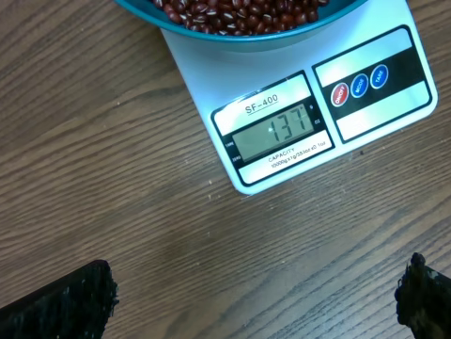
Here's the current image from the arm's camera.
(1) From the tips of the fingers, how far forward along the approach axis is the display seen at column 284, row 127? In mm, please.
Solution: approx. 126 millimetres
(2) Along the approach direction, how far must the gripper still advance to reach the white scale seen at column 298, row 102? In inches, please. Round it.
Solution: approx. 5 inches
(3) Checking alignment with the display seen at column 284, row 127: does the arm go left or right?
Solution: right
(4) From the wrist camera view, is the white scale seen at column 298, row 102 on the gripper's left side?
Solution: nope
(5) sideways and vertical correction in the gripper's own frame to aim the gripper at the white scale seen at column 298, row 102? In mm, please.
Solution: right: 24 millimetres, then up: 23 millimetres
